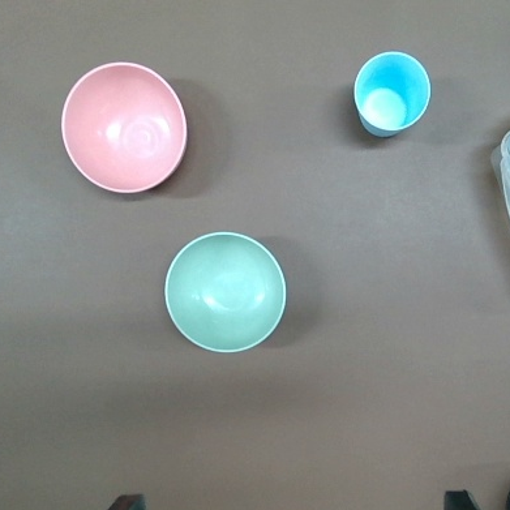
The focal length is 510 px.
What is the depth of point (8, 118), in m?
0.589
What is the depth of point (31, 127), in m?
0.590
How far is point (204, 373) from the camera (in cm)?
63.2
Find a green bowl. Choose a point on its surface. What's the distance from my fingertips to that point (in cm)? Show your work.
Where the fingertips would meet: pixel (297, 498), depth ≈ 16.4 cm
Green bowl: pixel (225, 281), depth ≈ 60.9 cm
Forward = object depth − fingertip depth = 60.9 − 16.4 = 44.5 cm
Right of the fingertips ≈ -11.6 cm
Down from the fingertips ≈ -10.1 cm
Straight-line distance = √(forward² + right² + down²) = √(44.5² + (-11.6)² + (-10.1)²) = 47.1 cm
